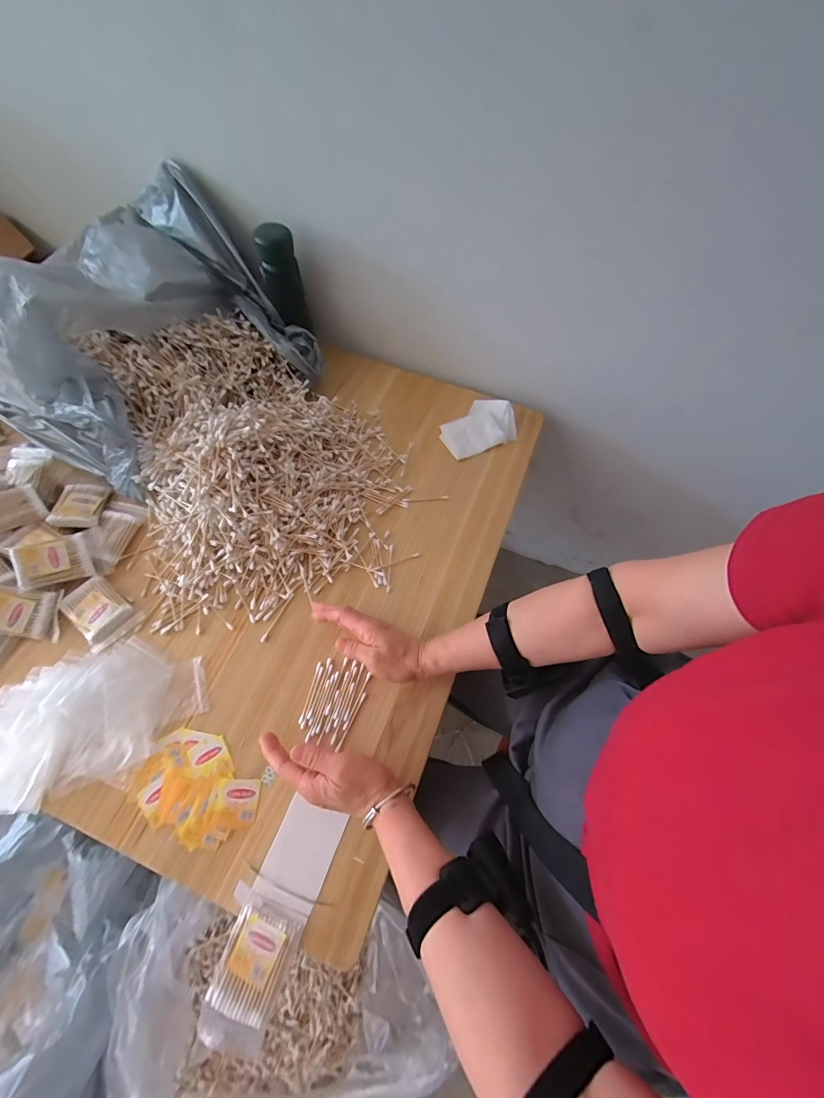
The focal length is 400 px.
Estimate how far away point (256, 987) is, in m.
0.341
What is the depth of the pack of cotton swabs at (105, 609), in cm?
47.2
